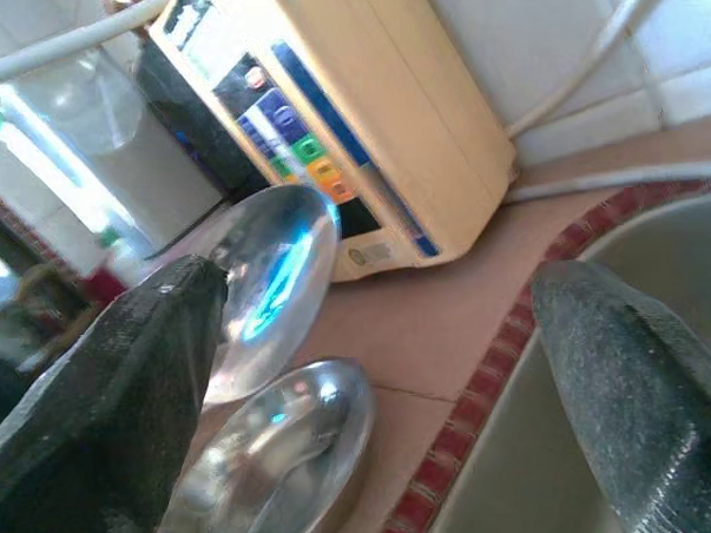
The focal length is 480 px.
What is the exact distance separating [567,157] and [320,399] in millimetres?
297

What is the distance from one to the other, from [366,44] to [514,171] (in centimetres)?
19.9

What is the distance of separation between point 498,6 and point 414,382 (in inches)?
11.79

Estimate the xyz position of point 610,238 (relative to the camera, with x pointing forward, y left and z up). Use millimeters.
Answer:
(315, -171, 19)

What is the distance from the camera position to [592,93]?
1.204 feet

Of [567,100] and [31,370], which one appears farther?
[31,370]

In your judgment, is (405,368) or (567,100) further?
(567,100)

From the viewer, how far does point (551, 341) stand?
0.305ft

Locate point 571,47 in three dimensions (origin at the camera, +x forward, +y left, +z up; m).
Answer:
(0.355, -0.165, 0.168)

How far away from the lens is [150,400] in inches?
2.58

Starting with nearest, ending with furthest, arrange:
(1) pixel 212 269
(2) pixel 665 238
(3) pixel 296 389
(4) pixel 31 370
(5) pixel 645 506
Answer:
(5) pixel 645 506 → (1) pixel 212 269 → (2) pixel 665 238 → (3) pixel 296 389 → (4) pixel 31 370

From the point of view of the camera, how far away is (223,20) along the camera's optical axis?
32.1cm

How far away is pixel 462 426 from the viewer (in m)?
0.26

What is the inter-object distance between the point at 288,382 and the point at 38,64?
11.66 inches

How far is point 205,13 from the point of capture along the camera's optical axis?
326 mm

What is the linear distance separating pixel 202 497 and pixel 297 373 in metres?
0.10

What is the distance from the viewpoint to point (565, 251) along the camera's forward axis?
0.32 m

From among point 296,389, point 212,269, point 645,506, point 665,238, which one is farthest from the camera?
point 296,389

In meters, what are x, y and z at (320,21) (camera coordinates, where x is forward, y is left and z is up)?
(0.301, 0.023, 0.158)

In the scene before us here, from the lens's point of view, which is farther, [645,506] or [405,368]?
[405,368]

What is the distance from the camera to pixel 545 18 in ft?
1.16

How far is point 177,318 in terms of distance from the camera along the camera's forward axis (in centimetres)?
7.4

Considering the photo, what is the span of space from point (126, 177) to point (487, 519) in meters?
0.43
